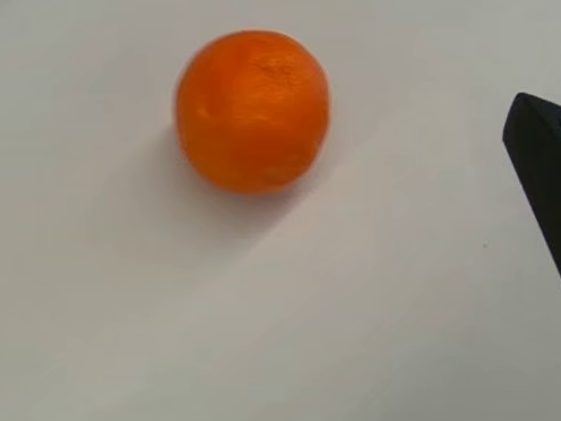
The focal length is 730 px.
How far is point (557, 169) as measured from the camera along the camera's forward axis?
11.3cm

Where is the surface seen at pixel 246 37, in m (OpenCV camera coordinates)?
(-0.017, -0.080, 0.333)

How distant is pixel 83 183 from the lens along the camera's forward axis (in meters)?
0.37

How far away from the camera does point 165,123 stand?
39.4 cm

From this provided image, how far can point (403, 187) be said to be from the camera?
39.7cm

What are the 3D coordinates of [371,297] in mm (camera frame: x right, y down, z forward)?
(43, 42, 371)

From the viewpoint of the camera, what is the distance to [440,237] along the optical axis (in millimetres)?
388

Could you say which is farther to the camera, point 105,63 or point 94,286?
point 105,63

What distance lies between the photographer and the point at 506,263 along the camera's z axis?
0.39 metres

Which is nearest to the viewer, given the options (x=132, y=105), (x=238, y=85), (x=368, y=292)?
(x=238, y=85)

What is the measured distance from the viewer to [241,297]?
14.29 inches

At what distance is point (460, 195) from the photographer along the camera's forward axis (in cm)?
39.9

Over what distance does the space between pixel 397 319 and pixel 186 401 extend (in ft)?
0.36

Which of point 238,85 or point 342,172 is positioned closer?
point 238,85

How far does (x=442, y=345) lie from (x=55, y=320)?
185mm

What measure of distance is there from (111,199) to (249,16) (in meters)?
0.14

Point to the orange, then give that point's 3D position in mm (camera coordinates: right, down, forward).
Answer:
[252, 111], at (-13, -43, 317)

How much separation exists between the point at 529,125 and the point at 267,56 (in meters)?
0.22
